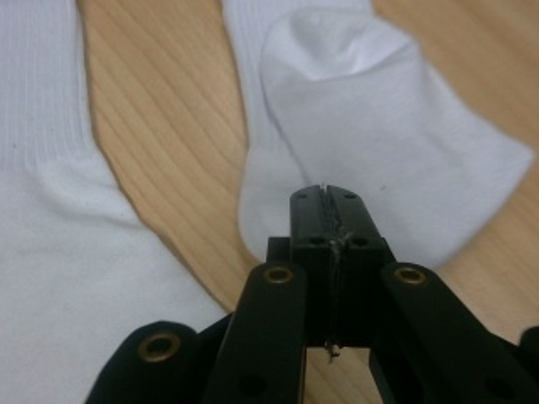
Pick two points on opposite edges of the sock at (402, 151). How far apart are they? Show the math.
Physical size ≈ 12.0 cm
Edge pixels: (271, 28), (481, 226)
Size in pixels = sqrt((481 - 271)^2 + (226 - 28)^2) = 289 px
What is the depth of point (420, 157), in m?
0.138
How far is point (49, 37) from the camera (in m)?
0.152
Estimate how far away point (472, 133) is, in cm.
15.4
